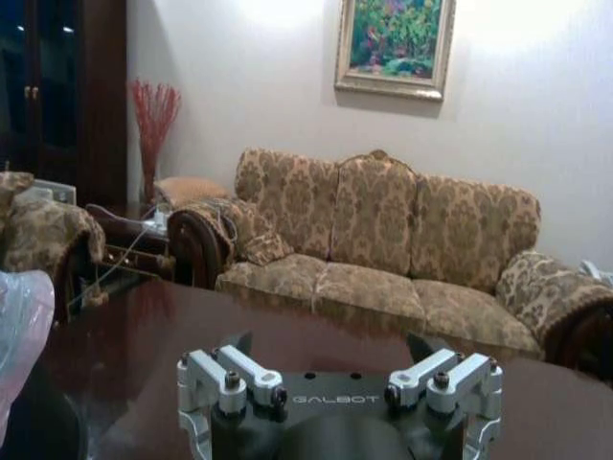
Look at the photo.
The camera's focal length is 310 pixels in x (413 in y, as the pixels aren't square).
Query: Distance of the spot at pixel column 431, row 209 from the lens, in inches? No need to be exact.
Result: 81in, roughly.
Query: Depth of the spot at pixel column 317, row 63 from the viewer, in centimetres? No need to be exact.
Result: Looks like 242cm.
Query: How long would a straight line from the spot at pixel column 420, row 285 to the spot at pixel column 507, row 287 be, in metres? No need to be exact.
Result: Estimated: 0.51m.
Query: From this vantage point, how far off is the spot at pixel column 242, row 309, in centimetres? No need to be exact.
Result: Approximately 119cm.
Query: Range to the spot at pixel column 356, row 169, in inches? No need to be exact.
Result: 86in from the camera.
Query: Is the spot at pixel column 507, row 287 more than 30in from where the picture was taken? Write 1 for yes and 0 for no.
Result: 1
